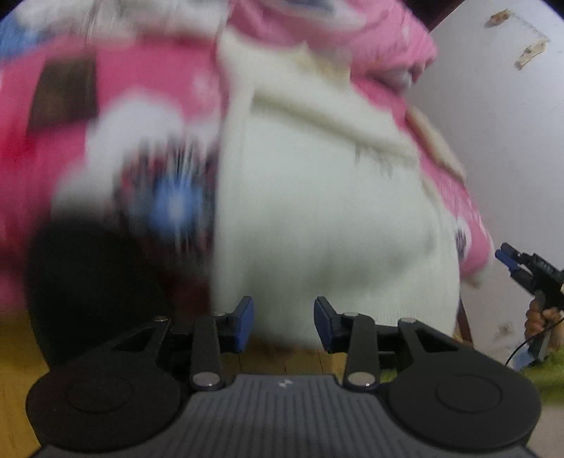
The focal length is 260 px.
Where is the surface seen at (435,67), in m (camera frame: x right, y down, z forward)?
(1.207, -1.388, 1.480)

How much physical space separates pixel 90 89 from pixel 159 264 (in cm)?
20.2

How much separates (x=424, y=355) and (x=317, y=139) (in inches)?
12.15

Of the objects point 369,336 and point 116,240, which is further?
point 116,240

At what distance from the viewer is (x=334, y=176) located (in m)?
0.304

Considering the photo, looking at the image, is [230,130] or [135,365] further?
[230,130]

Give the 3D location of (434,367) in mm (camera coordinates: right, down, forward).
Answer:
(43, 35, 59)

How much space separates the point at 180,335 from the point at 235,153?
192 mm

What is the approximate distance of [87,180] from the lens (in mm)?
165

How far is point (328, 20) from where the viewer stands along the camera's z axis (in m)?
0.433

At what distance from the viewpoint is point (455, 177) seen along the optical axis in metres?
0.721

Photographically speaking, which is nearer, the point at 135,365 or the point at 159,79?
the point at 135,365

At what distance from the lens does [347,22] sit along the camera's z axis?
449mm

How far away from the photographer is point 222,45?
1.037 feet

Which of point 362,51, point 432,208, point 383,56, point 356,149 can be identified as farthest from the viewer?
point 383,56

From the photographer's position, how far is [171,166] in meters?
0.206

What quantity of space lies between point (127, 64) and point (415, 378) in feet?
1.257

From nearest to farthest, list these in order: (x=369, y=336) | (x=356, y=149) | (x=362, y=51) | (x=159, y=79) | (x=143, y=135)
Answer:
(x=369, y=336)
(x=143, y=135)
(x=159, y=79)
(x=356, y=149)
(x=362, y=51)

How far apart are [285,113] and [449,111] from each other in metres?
1.808

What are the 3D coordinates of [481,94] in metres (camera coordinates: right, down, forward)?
(1.356, -1.013, 1.194)

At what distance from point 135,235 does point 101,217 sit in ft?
0.123

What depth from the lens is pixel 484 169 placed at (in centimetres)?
126.0

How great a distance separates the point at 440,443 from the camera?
1.34 inches
